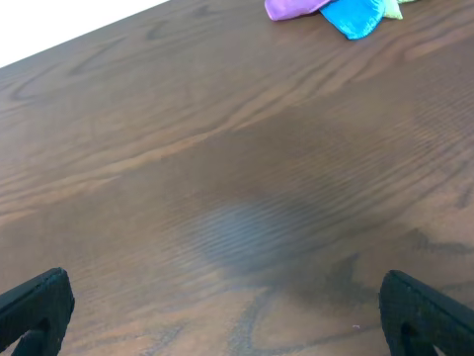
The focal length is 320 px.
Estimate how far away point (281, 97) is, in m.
0.392
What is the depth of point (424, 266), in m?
0.257
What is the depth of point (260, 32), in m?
0.475
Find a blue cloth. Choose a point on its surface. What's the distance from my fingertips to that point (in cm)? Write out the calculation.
Where the fingertips would meet: pixel (220, 294), depth: about 9.5 cm
Blue cloth: pixel (355, 15), depth: about 42.4 cm
Ahead = object depth - fingertip depth = 42.4 - 9.5 = 32.9 cm
Right of the fingertips: about 17.9 cm
Down from the fingertips: about -25.0 cm
Total distance = sqrt(ahead^2 + right^2 + down^2) = sqrt(32.9^2 + 17.9^2 + (-25.0)^2) = 45.0 cm
